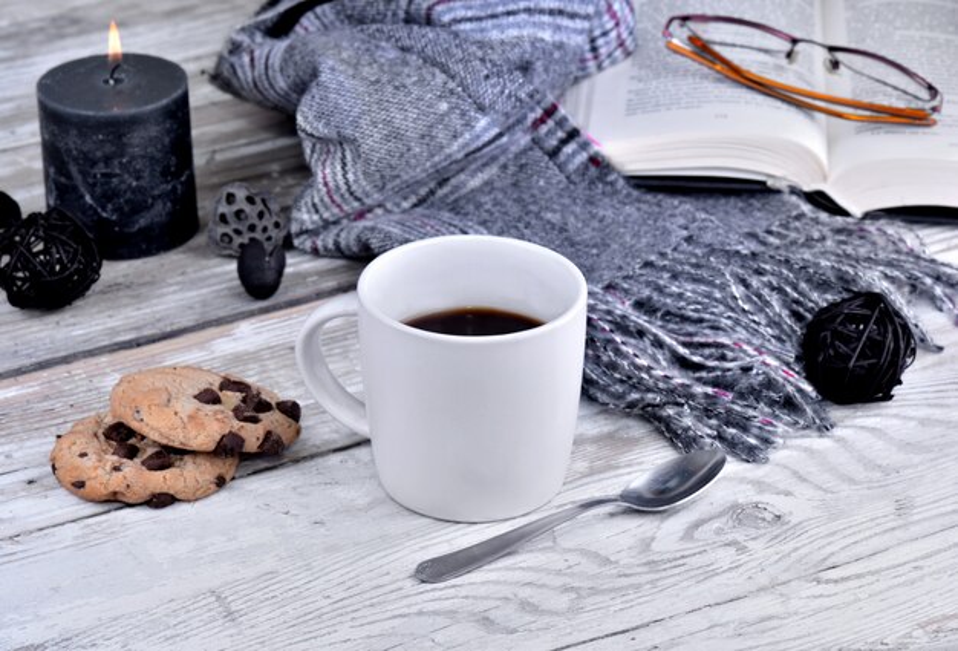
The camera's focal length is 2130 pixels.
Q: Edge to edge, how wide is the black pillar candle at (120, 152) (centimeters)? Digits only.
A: 6.6
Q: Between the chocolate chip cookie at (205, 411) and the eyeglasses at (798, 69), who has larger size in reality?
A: eyeglasses
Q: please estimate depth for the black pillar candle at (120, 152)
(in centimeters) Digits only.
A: 93.0
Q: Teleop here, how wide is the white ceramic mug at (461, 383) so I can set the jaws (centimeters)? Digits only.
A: 9.8
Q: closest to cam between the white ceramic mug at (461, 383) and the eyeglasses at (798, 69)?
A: white ceramic mug
